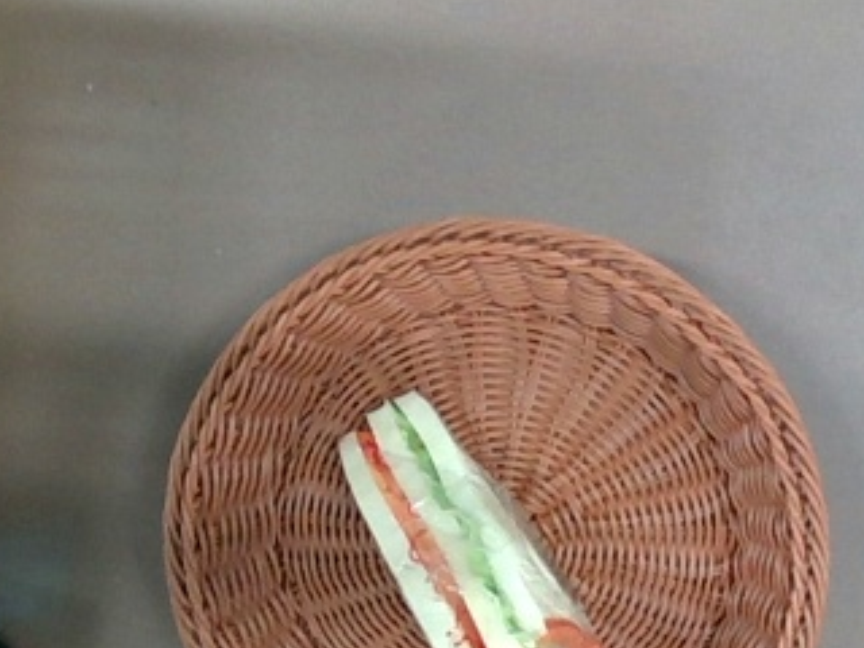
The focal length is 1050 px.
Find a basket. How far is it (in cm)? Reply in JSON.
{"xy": [244, 619], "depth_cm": 49.3}
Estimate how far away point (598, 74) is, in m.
0.475
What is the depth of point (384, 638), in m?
0.514
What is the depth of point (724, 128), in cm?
47.6
